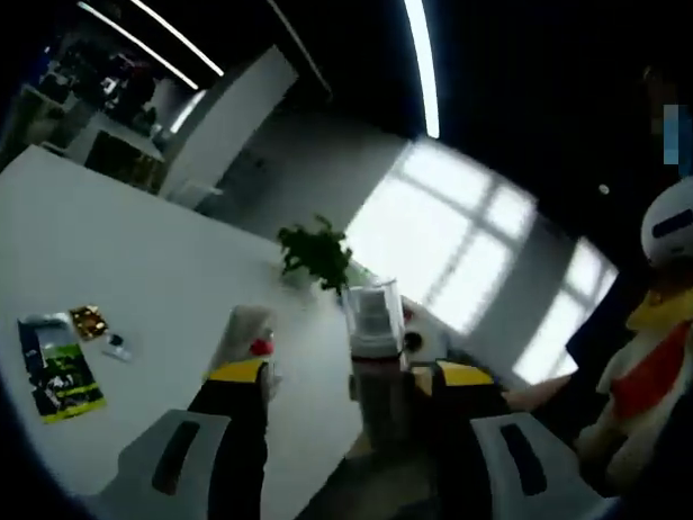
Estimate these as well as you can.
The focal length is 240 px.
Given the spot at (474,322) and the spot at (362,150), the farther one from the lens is the spot at (362,150).
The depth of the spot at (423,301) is 2.39 meters.
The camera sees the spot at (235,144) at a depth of 2.60 meters.
